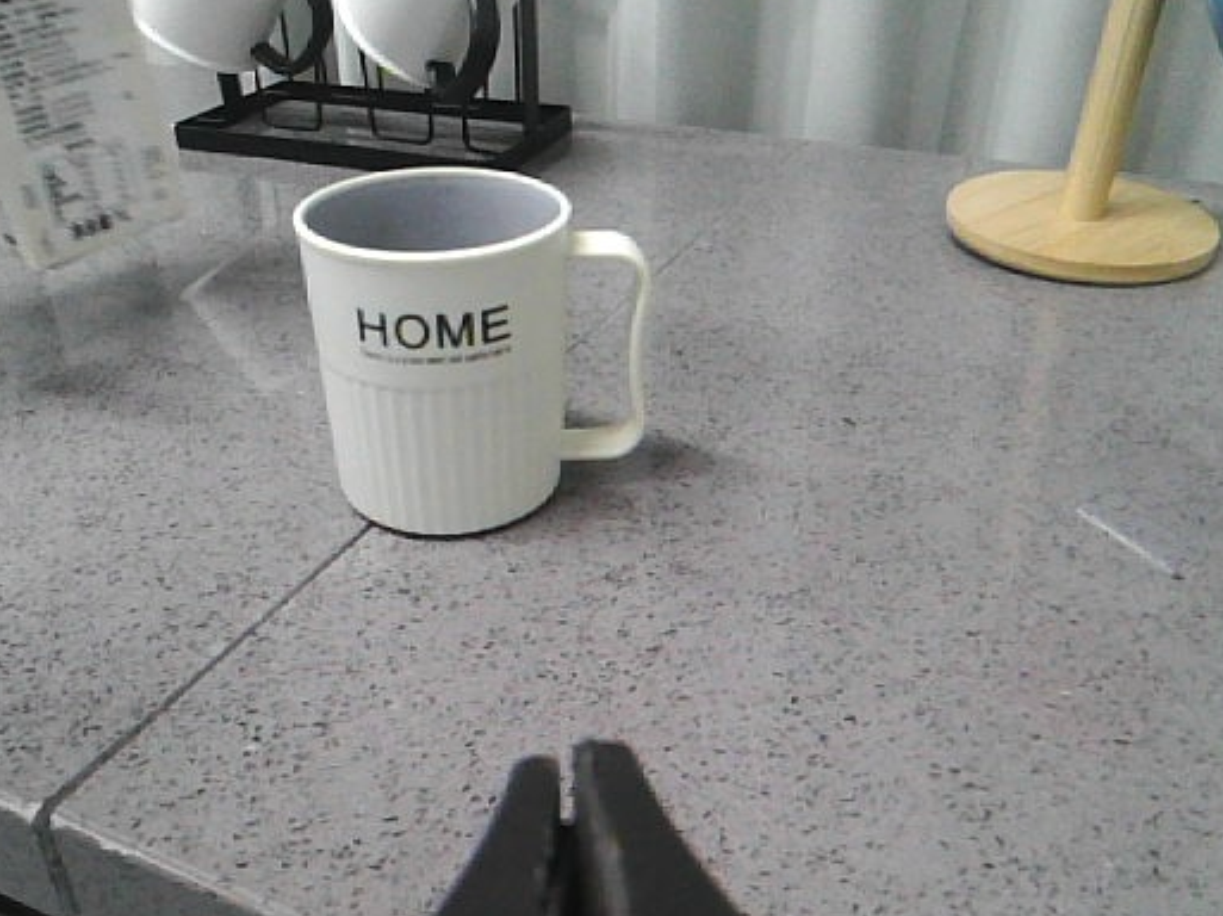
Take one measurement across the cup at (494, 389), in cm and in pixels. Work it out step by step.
True size ≈ 11.4 cm
Endpoints: (456, 168), (517, 518)
Apparent size = √((517 - 456)² + (518 - 168)²) = 355 px
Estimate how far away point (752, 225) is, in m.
0.618
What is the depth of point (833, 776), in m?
0.291
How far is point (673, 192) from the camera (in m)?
0.662
